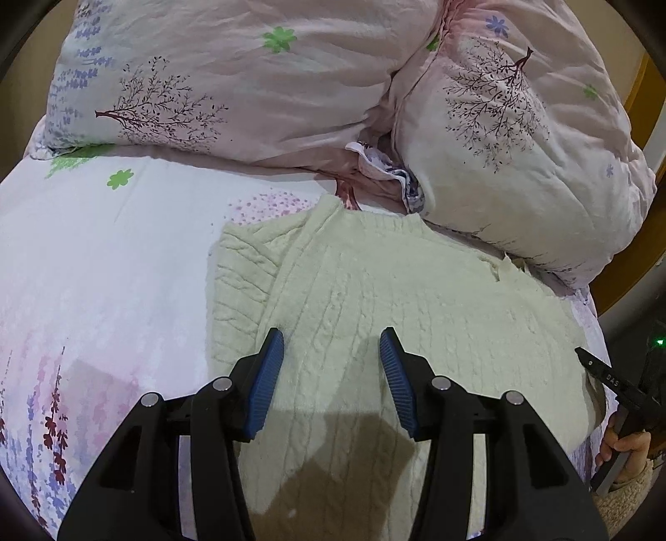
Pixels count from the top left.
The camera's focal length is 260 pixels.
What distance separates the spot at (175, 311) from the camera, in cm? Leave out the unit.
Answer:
11.7
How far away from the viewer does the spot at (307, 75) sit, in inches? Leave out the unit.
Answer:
5.8
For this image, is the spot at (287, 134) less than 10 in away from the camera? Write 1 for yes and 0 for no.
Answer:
1
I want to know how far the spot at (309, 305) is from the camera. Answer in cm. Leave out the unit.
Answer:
13.1
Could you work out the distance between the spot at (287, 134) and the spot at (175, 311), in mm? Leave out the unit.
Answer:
154
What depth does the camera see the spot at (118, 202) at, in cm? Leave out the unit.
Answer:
13.5
